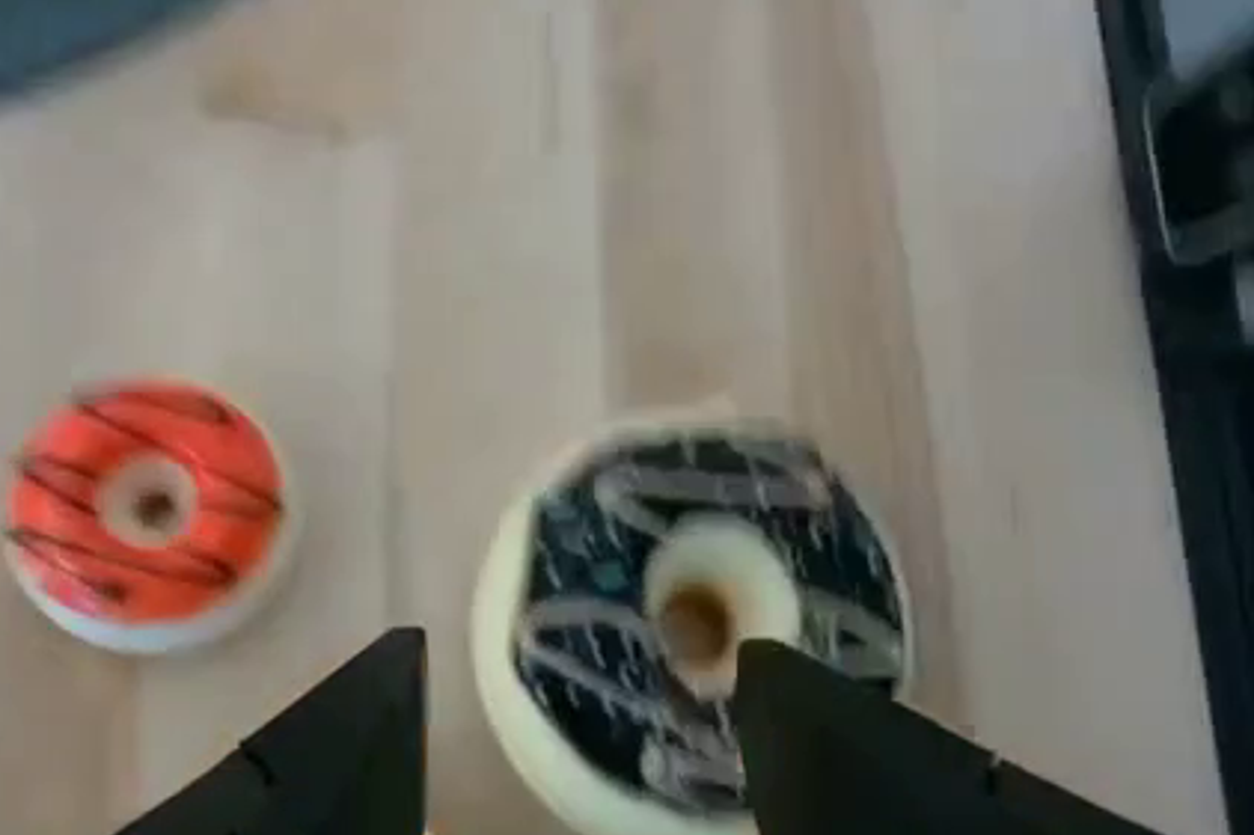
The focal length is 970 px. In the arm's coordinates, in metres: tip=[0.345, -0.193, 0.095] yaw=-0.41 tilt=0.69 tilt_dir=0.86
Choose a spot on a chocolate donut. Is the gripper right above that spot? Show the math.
Chocolate donut: pixel (693, 625)
Going straight down, the gripper lands at: (485, 722)
Offset right in the image: about 0.035 m
Offset up in the image: about 0.016 m
Image right, in the arm's axes = (cos(yaw), sin(yaw)) = (cos(-0.41), sin(-0.41)) = (0.917, -0.399)
Image up, in the arm's axes = (-sin(yaw), cos(yaw)) = (0.399, 0.917)
Move = offset right * image right + offset up * image up = 0.035 * (0.917, -0.399) + 0.016 * (0.399, 0.917) = (0.038, 0.001) m
Target = tip + move = (0.345, -0.193) + (0.038, 0.001) = (0.383, -0.192) m
Length of the move = sqrt(0.038^2 + 0.001^2) = 0.038 m
Lined up (within 0.02 m)? 0.038 >= 0.02, so no
